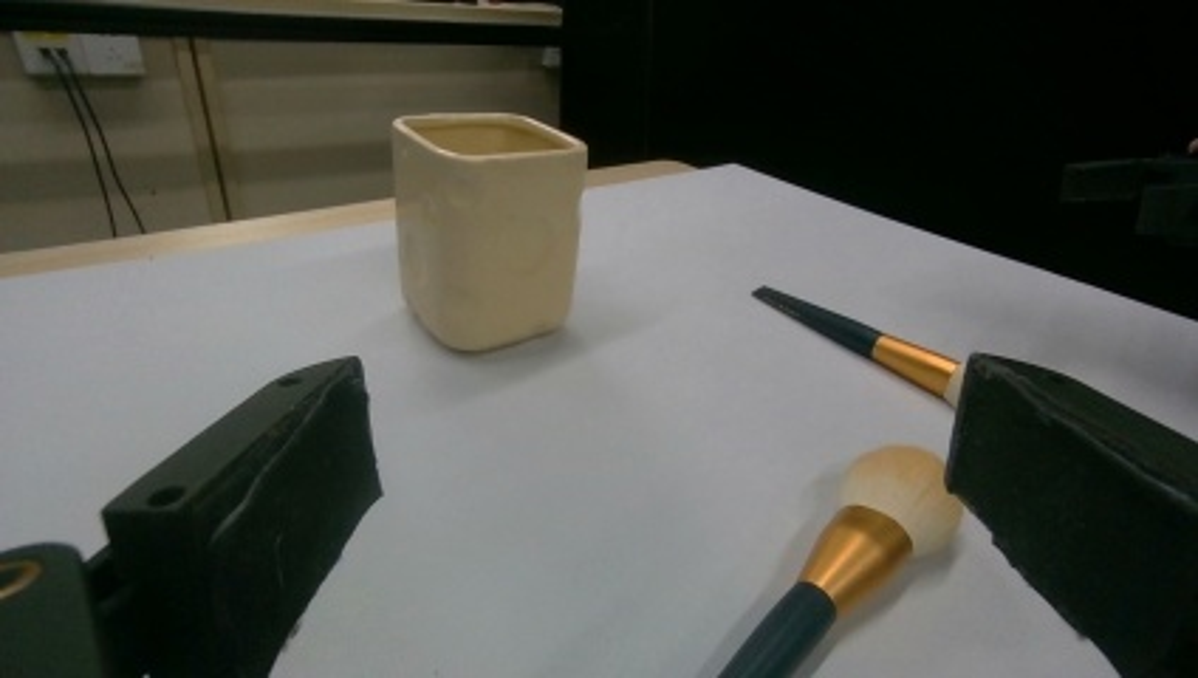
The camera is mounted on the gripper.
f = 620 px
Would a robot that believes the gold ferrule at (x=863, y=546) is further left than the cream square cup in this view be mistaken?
Yes

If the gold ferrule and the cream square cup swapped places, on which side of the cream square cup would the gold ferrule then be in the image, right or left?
Left

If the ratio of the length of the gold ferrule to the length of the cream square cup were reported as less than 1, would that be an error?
No

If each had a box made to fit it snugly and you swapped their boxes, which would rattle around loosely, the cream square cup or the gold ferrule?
The gold ferrule

